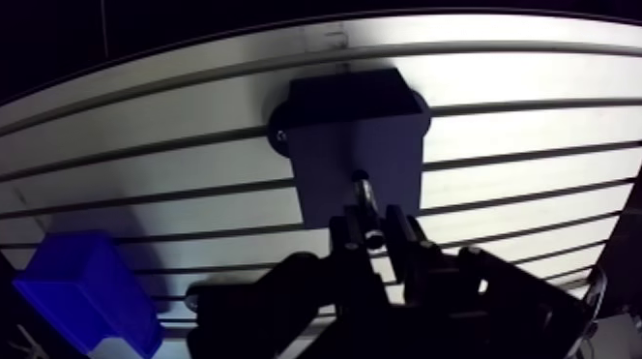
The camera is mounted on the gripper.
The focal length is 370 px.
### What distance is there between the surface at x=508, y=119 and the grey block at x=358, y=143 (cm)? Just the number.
15.0

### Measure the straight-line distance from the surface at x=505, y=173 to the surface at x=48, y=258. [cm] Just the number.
44.7

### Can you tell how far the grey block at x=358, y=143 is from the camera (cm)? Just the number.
19.8

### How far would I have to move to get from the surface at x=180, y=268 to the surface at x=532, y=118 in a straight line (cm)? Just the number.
36.8

